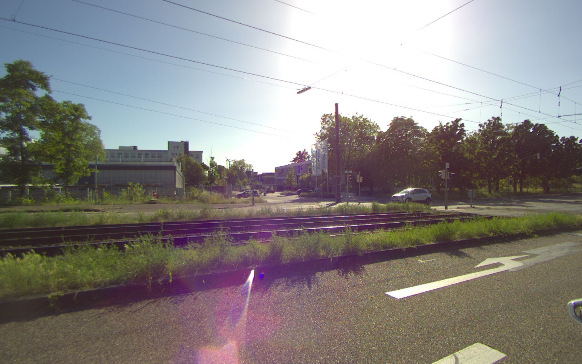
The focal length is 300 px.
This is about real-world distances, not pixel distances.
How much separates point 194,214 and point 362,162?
167ft

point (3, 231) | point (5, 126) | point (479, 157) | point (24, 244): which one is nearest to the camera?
point (24, 244)

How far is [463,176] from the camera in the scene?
55.4 m

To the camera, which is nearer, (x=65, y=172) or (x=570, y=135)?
(x=65, y=172)

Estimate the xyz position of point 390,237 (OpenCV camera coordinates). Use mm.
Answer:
(2211, 1170, 6769)

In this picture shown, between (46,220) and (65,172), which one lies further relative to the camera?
(65,172)

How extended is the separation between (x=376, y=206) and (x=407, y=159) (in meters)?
28.9

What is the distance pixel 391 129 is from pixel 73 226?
151 feet

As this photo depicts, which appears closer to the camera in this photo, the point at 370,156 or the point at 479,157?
the point at 370,156

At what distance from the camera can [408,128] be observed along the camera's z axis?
46.9 m

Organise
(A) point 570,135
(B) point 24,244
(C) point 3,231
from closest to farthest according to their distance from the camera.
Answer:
(B) point 24,244 → (C) point 3,231 → (A) point 570,135

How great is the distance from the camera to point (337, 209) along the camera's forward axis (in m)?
16.0

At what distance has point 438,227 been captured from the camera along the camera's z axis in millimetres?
7623

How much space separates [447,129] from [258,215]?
42018 mm

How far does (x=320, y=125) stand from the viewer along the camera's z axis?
218ft

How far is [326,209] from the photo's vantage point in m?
15.6

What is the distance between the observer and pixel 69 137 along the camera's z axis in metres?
23.1

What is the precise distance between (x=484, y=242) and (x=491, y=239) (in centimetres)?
59

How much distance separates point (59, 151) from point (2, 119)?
5.59m

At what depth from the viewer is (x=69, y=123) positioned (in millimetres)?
22766

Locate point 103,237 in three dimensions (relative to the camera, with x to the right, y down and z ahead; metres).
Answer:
(-5.14, 1.39, 8.09)

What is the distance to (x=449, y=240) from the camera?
756cm

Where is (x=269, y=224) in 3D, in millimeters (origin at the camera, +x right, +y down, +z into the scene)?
(-889, 1410, 10987)
